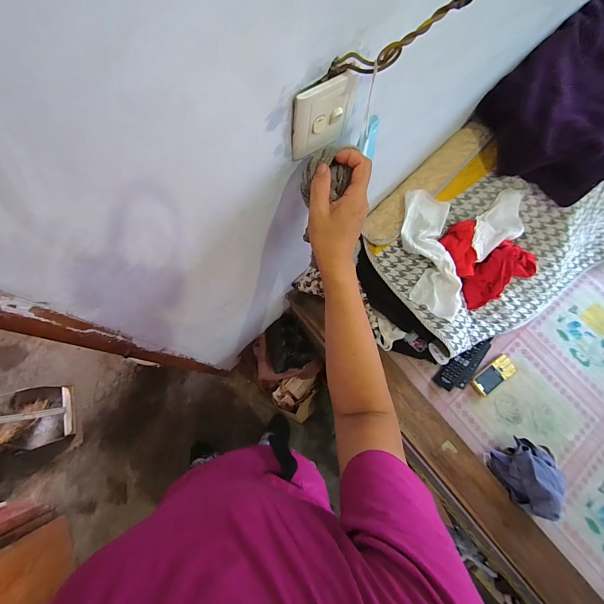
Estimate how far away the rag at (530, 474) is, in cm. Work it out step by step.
Edge pixels: (504, 448), (558, 519)
Actual size ≈ 21.6 cm
Size in the image = √((558 − 504)² + (519 − 448)²) = 89 px
Focal length ≈ 290 px
Depth = focal length × actual size / size in the image = 290 × 21.6 / 89 = 70.4 cm
